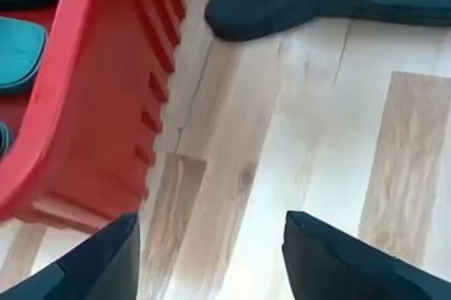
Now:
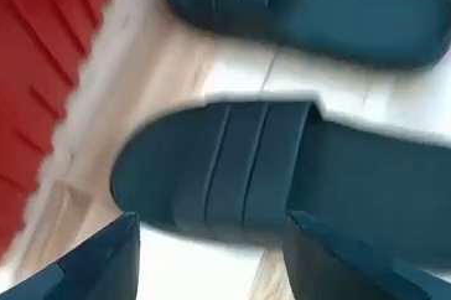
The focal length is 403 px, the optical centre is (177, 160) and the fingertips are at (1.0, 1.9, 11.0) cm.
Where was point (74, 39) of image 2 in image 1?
[170, 28]
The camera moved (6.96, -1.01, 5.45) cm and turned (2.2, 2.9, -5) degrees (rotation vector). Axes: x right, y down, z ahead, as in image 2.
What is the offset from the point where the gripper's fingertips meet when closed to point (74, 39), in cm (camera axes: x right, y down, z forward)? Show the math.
Match in image 1: (170, 28)
Lens distortion: small
With the camera's turn undone = (170, 28) rotated by (-2.2, -2.9, 5) degrees = (161, 44)
Disparity in x = 161 - 74 = 87 px
Pixels from centre = 161 - 177 = -16 px
Depth = (focal length · move right - pixels from centre · move ahead) / disparity = (403 · 6.96 - (-16) · 5.45) / 87 = (2804.88 - (-87.2)) / 87 = 2892.08 / 87 = 33.2 cm
Right of the camera = (x - centre x) · depth / focal length = (74 - 177) · 33.2 / 403 = -8.5 cm
Down from the camera = (y - centre y) · depth / focal length = (39 - 160) · 33.2 / 403 = -10.0 cm
Offset = (right, down, depth) - fingertips = (-8.5, -10.0, 33.2) - (1.0, 1.9, 11.0) = (-9.5, -11.9, 22.2) cm
Between the fingers? no
